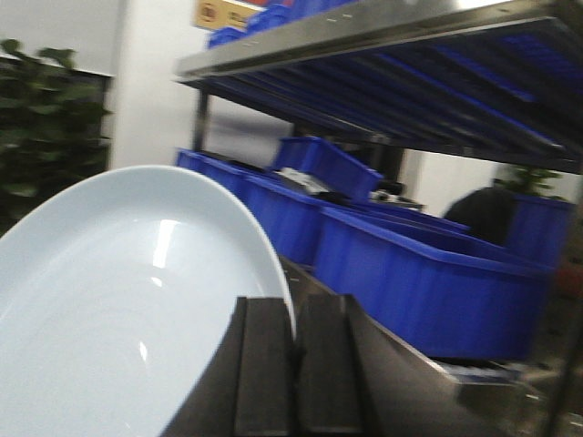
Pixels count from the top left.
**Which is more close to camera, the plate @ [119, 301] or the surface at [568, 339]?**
the plate @ [119, 301]

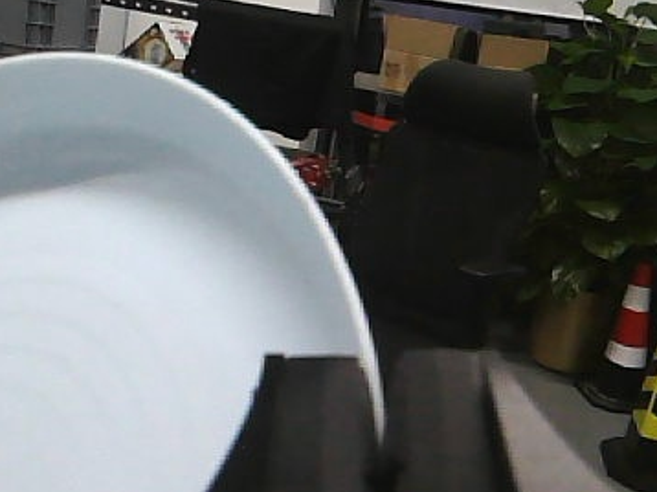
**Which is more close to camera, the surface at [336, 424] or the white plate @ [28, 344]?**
the surface at [336, 424]

